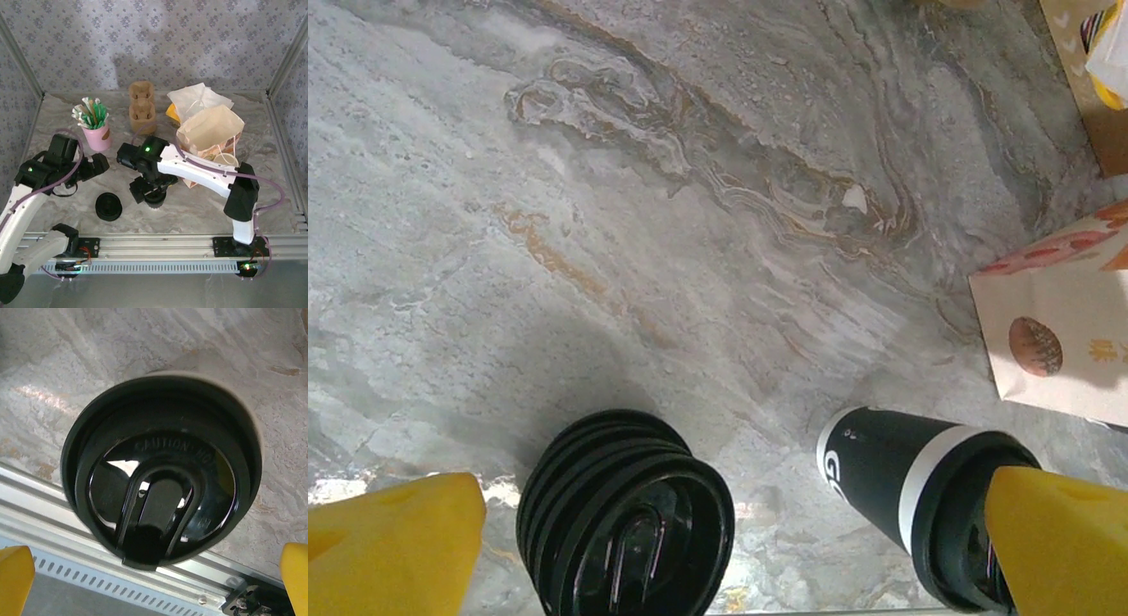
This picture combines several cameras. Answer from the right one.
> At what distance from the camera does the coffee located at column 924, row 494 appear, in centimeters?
24.5
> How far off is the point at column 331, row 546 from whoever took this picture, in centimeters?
6.8
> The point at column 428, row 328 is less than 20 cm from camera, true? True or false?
False
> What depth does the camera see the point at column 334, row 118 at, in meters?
0.231
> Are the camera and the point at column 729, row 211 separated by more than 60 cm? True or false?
False
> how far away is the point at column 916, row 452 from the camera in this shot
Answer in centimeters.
26.7
